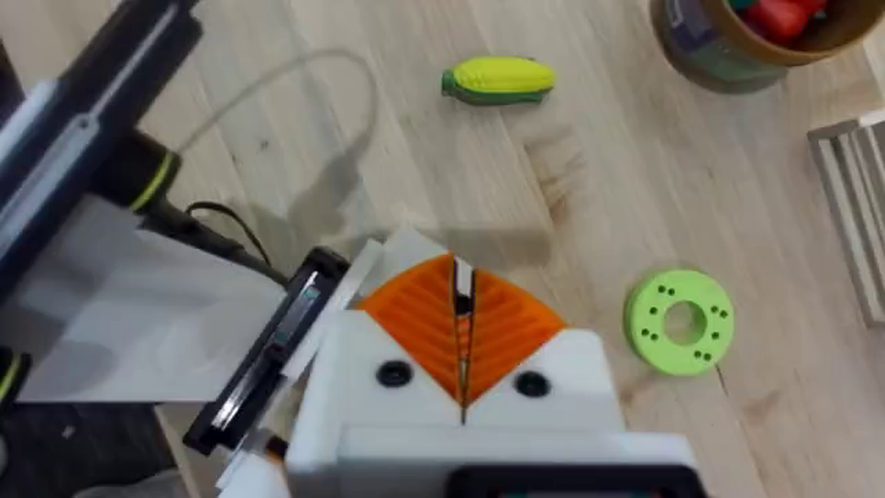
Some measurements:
Between the flat green disc and the olive bucket, what's closest to the camera?
(A) the flat green disc (B) the olive bucket
(B) the olive bucket
To pick up the yellow vegetable, how wide is it across?
(A) 7.5 centimeters (B) 3.7 centimeters (C) 5.2 centimeters
(B) 3.7 centimeters
Figure out the length of the yellow vegetable.
(A) 9.2 centimeters (B) 19.2 centimeters
(A) 9.2 centimeters
